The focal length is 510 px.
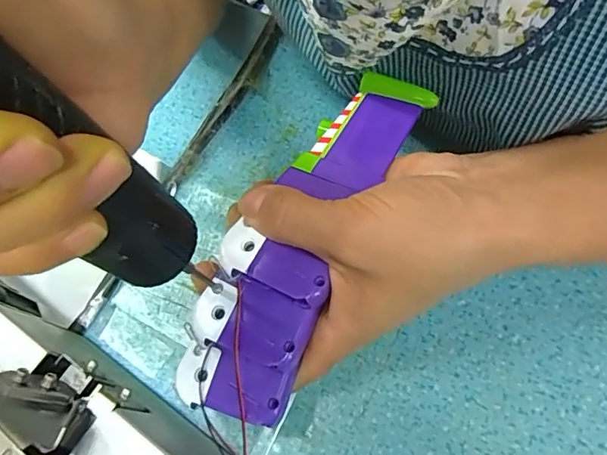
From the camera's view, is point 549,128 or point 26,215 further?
point 549,128

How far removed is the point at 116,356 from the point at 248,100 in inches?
6.99

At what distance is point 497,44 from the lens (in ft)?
0.642

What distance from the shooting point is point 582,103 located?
0.200 meters

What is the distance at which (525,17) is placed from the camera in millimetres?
183

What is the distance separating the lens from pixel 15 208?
10.9 centimetres

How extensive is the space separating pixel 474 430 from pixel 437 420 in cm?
1.7

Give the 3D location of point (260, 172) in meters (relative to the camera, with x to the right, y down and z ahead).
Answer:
(-0.027, -0.034, 0.314)

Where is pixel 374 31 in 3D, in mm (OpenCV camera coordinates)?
(26, -73, 189)

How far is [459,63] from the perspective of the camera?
216mm

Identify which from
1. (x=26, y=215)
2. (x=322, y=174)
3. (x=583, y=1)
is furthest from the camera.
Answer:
(x=322, y=174)

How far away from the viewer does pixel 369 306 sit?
192 mm

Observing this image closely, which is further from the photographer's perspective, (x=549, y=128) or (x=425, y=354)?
(x=425, y=354)

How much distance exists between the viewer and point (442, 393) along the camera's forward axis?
0.248 meters

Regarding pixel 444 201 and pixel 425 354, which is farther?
pixel 425 354

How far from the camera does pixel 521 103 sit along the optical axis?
21.7 centimetres

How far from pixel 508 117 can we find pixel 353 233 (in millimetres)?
102

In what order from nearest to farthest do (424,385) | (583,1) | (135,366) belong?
(583,1), (424,385), (135,366)

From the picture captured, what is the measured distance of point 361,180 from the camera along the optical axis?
0.731 ft

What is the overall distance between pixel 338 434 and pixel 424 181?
13.3cm

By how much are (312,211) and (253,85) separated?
176 mm

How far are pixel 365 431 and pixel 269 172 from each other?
0.158m

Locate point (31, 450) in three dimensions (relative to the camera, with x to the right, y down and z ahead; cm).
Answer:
(-8.9, 7.3, 16.5)
